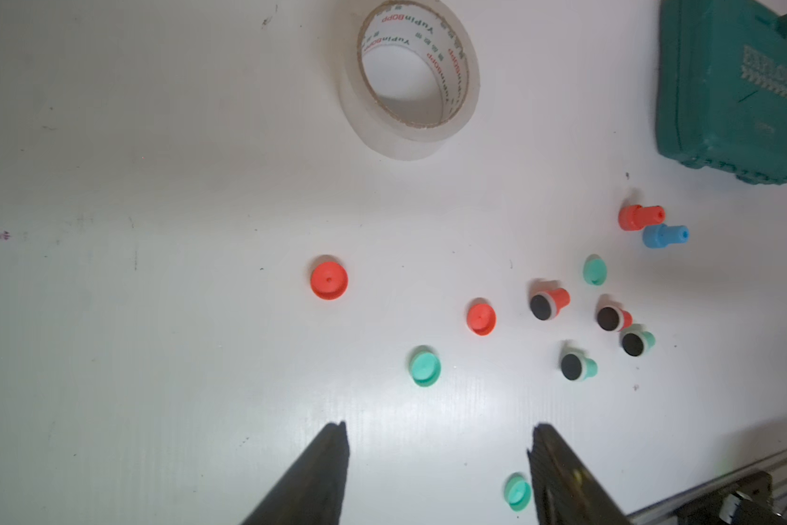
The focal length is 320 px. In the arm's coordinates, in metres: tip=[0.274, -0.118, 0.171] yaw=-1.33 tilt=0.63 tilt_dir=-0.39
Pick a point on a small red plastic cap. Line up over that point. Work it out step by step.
Small red plastic cap: pixel (329, 276)
Going straight down, the gripper lands at: (357, 336)
Offset right in the picture ≈ -0.020 m
Offset up in the picture ≈ 0.044 m
Picture right, in the arm's axes = (cos(yaw), sin(yaw)) = (cos(-1.33), sin(-1.33)) = (0.238, -0.971)
Picture up, in the arm's axes = (-sin(yaw), cos(yaw)) = (0.971, 0.238)
Move = offset right * picture right + offset up * picture up = -0.020 * (0.238, -0.971) + 0.044 * (0.971, 0.238) = (0.038, 0.030) m
New position = tip + move = (0.274, -0.118) + (0.038, 0.030) = (0.312, -0.088) m
Length of the move = sqrt(0.038^2 + 0.030^2) = 0.048 m
Lined up to begin with (within 0.02 m)? 0.048 >= 0.02, so no
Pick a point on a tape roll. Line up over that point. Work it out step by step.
Tape roll: pixel (398, 16)
Going straight down, the gripper lands at: (357, 336)
Offset right in the picture ≈ 0.023 m
Offset up in the picture ≈ 0.217 m
Picture right, in the arm's axes = (cos(yaw), sin(yaw)) = (cos(-1.33), sin(-1.33)) = (0.238, -0.971)
Picture up, in the arm's axes = (-sin(yaw), cos(yaw)) = (0.971, 0.238)
Move = offset right * picture right + offset up * picture up = 0.023 * (0.238, -0.971) + 0.217 * (0.971, 0.238) = (0.216, 0.029) m
New position = tip + move = (0.274, -0.118) + (0.216, 0.029) = (0.490, -0.089) m
Length of the move = sqrt(0.216^2 + 0.029^2) = 0.218 m
Lined up to begin with (within 0.02 m)? 0.218 >= 0.02, so no
